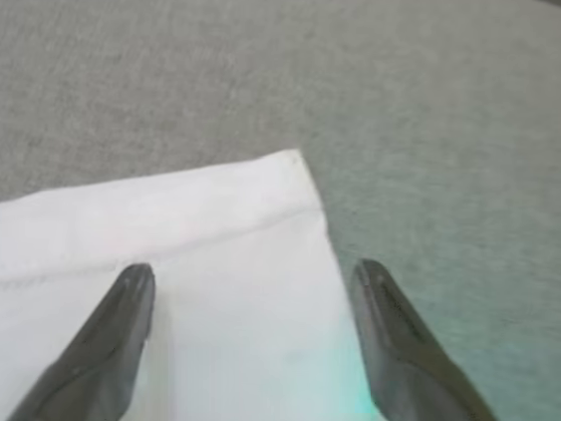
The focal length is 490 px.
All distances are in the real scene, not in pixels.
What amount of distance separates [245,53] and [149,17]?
0.03 m

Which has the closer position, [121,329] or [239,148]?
[121,329]

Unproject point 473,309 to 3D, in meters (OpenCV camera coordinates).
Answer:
(0.044, 0.023, 0.115)

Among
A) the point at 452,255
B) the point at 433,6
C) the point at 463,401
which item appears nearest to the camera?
the point at 463,401

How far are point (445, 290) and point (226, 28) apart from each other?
8.9cm

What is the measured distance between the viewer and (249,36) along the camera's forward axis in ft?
0.45

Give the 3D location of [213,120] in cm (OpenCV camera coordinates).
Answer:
(-1.7, -2.3, 12.3)

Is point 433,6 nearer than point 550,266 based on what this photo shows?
No

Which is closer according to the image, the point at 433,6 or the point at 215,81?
the point at 215,81

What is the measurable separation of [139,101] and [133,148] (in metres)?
0.01

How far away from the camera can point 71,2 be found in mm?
132

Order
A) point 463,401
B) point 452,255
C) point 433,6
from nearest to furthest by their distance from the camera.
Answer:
point 463,401, point 452,255, point 433,6

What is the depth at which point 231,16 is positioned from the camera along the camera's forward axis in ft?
0.45

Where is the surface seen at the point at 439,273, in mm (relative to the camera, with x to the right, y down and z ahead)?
(37, 15, 117)

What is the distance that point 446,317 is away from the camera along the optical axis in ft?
0.37

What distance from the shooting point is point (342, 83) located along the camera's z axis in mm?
134

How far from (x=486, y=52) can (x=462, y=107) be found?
0.02m

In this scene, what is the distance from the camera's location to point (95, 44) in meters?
0.13

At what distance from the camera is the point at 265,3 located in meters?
0.14

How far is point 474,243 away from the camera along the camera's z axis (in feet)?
0.40

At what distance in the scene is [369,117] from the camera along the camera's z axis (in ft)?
0.43
